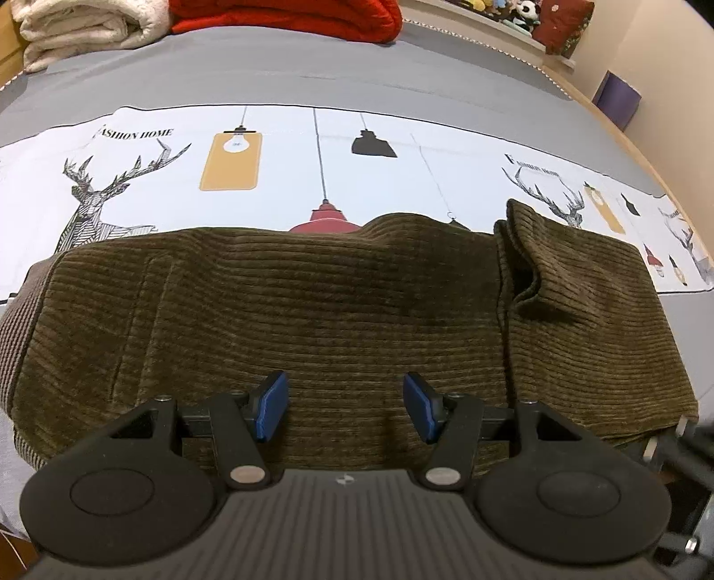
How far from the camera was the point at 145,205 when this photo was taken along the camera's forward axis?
0.289m

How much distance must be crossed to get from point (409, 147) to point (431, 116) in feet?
0.447

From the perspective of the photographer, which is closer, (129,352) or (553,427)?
(553,427)

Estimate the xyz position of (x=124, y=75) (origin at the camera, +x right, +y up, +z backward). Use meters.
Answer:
(-0.453, 0.446, -0.450)

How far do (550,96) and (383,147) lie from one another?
38.42 inches

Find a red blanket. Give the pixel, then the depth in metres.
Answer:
(290,18), 0.629 metres

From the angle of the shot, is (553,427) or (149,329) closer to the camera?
(553,427)

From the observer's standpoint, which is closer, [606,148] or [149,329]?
[149,329]

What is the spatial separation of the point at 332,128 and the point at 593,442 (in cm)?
45.3

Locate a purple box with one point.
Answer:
(618, 96)

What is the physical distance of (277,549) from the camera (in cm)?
4.2

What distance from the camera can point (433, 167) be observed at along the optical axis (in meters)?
0.414

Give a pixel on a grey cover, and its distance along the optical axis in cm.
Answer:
(311,80), 50.1 cm

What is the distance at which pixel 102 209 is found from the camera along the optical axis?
0.276 metres

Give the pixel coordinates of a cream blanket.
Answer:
(85, 31)

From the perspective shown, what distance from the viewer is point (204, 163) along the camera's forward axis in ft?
1.106

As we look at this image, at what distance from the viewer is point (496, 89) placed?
70.9 cm

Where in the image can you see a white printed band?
(311, 169)

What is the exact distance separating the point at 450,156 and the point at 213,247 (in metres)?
0.362

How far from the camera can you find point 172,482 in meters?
0.054

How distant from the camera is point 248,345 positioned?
0.712ft

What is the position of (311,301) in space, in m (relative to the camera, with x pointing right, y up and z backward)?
(-0.026, -0.003, -0.231)
